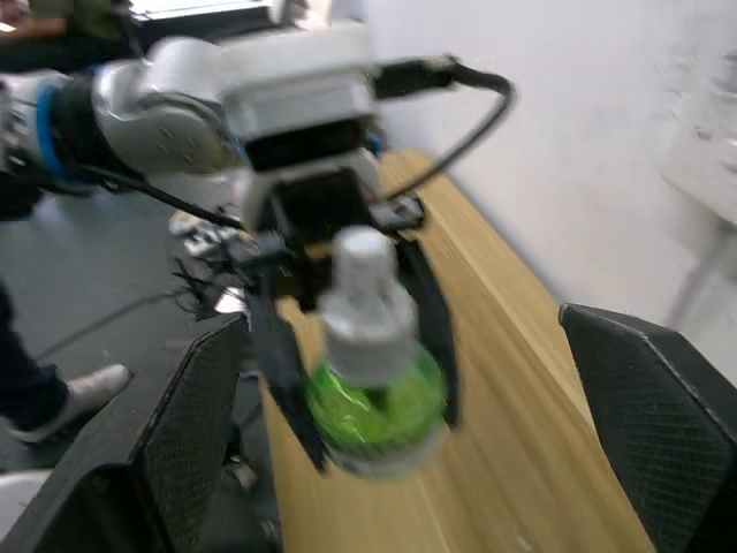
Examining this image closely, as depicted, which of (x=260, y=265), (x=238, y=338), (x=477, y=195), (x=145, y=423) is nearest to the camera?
(x=145, y=423)

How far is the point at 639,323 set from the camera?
0.272 ft

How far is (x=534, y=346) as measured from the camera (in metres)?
0.402

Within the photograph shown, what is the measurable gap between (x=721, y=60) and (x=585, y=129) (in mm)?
152

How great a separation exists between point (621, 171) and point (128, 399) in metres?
0.393

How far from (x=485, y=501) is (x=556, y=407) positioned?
0.326 feet

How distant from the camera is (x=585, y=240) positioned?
43.3 cm

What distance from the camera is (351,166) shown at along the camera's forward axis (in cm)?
17.3

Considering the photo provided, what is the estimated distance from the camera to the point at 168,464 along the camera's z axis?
0.064 metres

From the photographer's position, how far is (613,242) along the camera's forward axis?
0.397 metres

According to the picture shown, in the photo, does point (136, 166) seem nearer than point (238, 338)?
No

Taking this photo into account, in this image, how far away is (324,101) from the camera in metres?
0.138

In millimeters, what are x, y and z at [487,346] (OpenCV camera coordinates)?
(107, 63, 405)

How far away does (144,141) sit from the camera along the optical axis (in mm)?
245

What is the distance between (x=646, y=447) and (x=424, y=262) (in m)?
0.121

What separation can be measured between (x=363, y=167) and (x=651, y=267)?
0.976 ft

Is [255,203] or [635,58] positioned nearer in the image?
[255,203]

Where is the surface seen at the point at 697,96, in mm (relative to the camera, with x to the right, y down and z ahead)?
(187, -102, 252)

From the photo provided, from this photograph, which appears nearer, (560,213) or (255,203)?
(255,203)

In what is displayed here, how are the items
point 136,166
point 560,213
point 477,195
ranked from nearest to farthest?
point 136,166 < point 560,213 < point 477,195

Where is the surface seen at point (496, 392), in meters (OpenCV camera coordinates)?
(0.105, 0.095, 0.368)

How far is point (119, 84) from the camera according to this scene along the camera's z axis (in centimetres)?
23.7

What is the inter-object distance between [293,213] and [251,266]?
2.7cm
